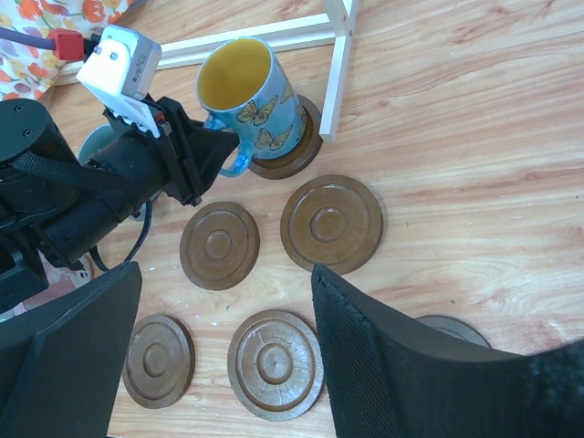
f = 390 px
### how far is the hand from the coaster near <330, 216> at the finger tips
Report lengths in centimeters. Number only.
29.1

